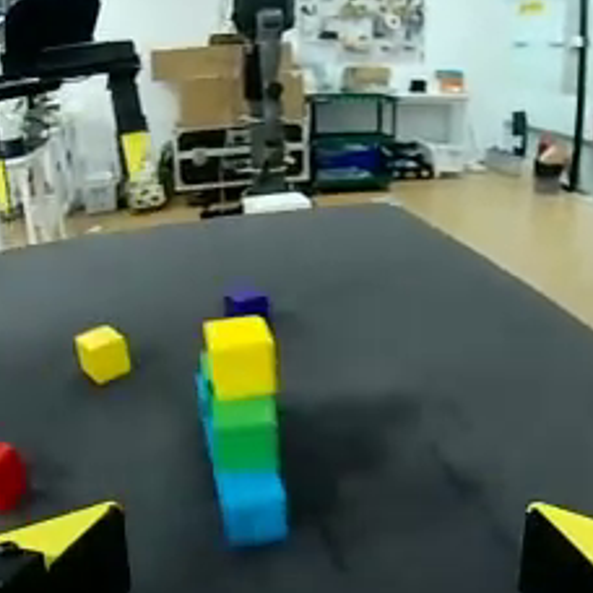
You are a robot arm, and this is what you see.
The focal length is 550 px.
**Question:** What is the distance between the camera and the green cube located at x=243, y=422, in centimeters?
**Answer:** That's 25.5 centimeters.

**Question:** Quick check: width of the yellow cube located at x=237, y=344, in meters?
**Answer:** Roughly 0.032 meters.

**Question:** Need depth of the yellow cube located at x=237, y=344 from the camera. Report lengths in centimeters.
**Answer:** Roughly 26.3 centimeters.

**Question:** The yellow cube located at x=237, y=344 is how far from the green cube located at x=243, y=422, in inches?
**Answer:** 1.5 inches or so.

